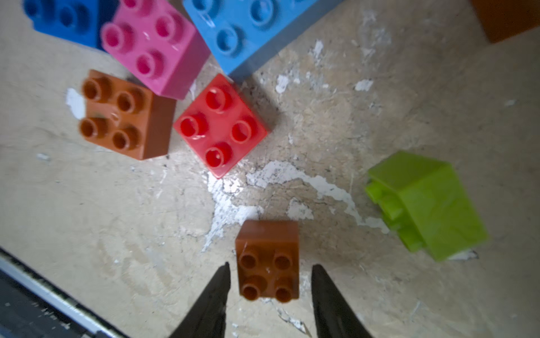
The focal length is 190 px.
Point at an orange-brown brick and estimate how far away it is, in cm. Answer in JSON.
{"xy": [126, 123], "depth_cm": 8.9}
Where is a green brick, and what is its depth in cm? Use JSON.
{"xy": [415, 188], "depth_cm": 6.8}
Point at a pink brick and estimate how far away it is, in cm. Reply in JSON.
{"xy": [154, 41], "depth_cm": 7.9}
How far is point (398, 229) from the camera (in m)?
0.081
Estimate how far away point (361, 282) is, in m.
0.112
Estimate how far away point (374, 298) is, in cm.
11.3
